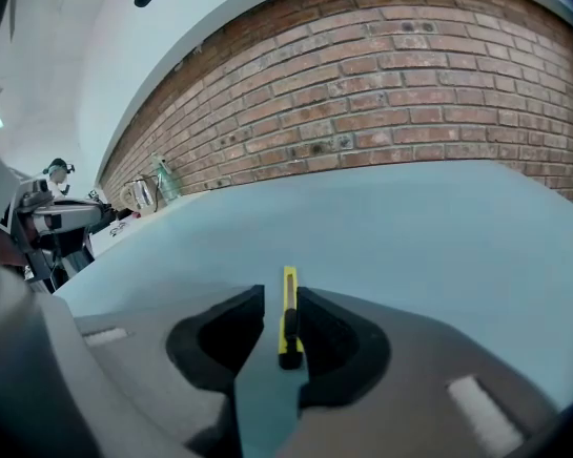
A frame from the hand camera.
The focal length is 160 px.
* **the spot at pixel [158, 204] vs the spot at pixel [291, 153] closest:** the spot at pixel [291, 153]
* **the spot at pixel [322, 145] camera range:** 48.9 centimetres
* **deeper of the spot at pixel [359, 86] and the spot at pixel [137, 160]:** the spot at pixel [137, 160]
